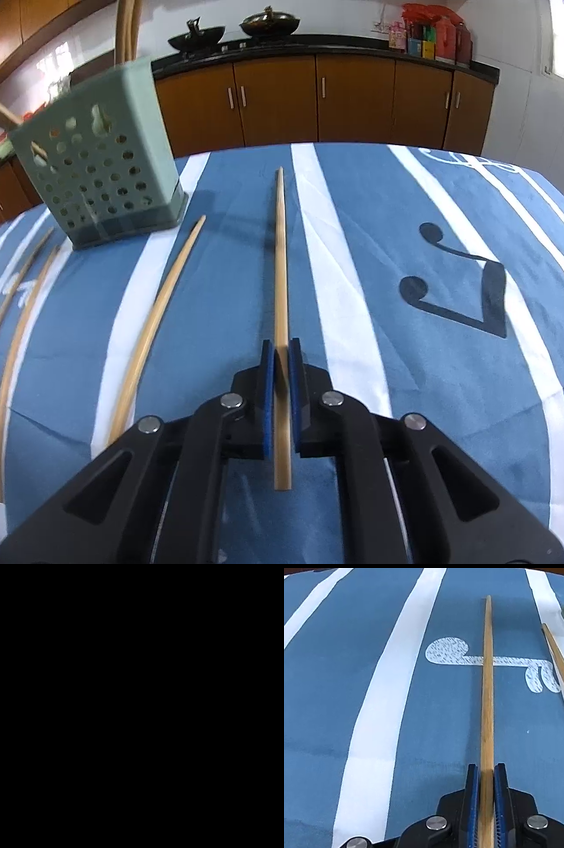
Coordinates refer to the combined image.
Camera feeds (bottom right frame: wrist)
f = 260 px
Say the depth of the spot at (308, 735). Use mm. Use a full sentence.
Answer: The range from the camera to the spot at (308, 735) is 151 millimeters.
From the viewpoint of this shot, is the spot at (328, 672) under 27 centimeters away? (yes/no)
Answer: yes
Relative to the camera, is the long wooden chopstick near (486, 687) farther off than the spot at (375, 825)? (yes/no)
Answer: yes
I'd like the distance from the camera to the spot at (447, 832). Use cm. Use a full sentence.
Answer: The camera sees the spot at (447, 832) at a depth of 7.3 centimeters.
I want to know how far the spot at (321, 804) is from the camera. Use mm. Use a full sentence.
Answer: The estimated depth of the spot at (321, 804) from the camera is 124 millimeters.
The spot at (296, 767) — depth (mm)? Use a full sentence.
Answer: The z-distance from the camera to the spot at (296, 767) is 137 millimeters.
